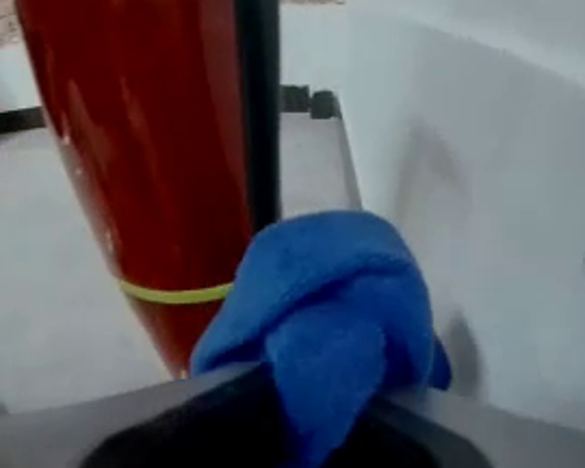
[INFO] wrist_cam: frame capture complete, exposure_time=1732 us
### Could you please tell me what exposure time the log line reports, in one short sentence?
The log line reports an exposure time of 1732 us.

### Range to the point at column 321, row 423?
approximately 3.4 in

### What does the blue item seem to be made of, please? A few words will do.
Soft, fuzzy fabric

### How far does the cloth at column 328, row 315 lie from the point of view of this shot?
approximately 3.8 in

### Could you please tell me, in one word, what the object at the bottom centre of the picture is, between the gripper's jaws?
Cloth

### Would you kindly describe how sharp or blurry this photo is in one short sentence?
The photo is rather soft and blurry, with little fine detail.

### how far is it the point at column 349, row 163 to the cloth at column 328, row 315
approximately 21.1 in

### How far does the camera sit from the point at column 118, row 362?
approximately 14.7 in

